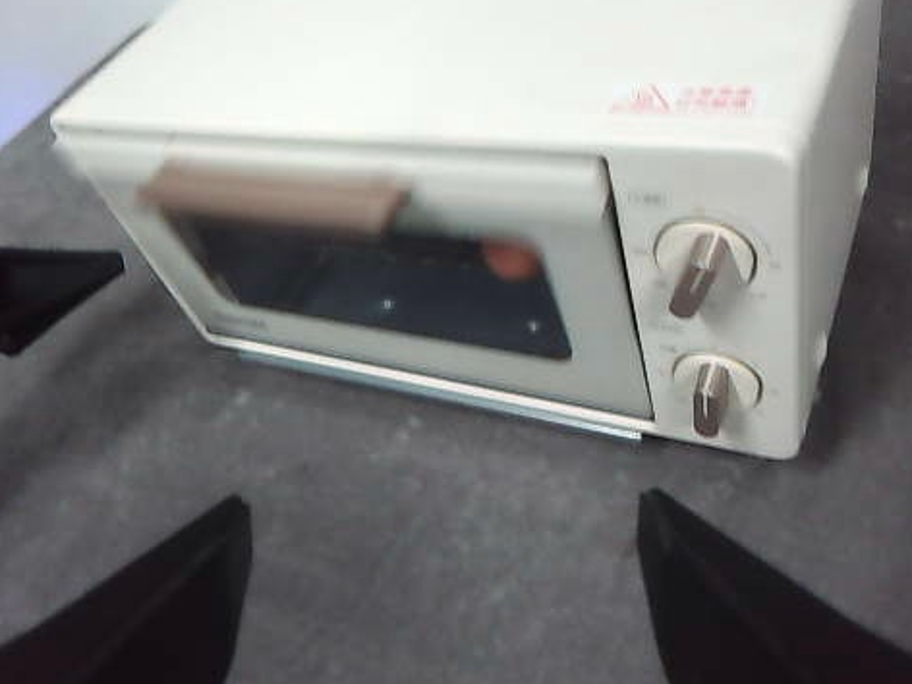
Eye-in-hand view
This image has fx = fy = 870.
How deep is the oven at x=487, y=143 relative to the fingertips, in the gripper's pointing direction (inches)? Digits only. 8.7
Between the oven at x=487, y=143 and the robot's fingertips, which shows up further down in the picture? The robot's fingertips
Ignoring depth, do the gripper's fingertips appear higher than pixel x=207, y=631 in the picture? Yes
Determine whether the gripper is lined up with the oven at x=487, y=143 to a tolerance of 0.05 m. Yes
